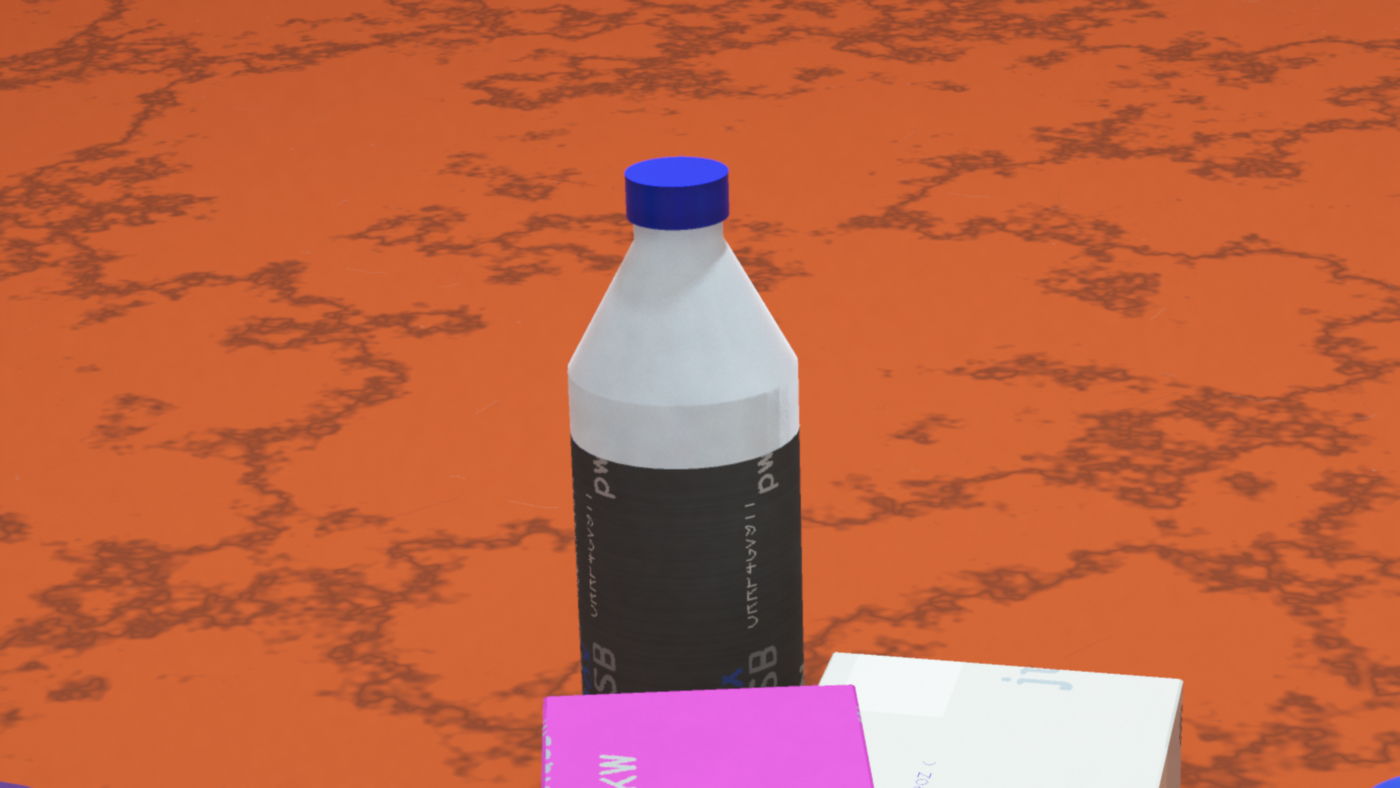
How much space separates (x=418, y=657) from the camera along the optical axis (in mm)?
1070

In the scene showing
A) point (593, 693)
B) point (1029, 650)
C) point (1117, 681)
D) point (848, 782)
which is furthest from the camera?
point (1029, 650)

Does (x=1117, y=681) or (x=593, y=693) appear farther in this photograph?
(x=593, y=693)

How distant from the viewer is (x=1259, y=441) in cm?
123.2

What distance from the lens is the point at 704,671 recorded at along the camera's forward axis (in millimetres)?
934

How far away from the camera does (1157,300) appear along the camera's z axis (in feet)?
4.561

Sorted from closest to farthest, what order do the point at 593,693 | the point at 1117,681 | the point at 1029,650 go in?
the point at 1117,681
the point at 593,693
the point at 1029,650

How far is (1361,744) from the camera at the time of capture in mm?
992

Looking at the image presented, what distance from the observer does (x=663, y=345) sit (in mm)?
907

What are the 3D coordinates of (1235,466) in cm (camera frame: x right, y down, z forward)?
(20.4, 2.8, 120.8)

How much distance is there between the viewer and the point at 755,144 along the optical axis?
163.6 cm

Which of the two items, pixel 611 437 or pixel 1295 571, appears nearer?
pixel 611 437

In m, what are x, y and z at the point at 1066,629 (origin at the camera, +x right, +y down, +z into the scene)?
(0.124, 0.080, 1.077)

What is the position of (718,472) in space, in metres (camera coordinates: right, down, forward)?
(0.005, 0.023, 0.913)

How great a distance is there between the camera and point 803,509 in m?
1.181

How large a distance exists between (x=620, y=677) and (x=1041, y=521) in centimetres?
26.9

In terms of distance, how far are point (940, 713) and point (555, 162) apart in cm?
78.1

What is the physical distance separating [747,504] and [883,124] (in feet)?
2.519

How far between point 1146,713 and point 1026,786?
0.180 feet

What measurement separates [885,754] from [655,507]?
0.109 m

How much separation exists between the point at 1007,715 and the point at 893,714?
0.103 ft

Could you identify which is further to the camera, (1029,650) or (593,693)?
(1029,650)

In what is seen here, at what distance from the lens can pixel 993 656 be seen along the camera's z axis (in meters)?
1.058
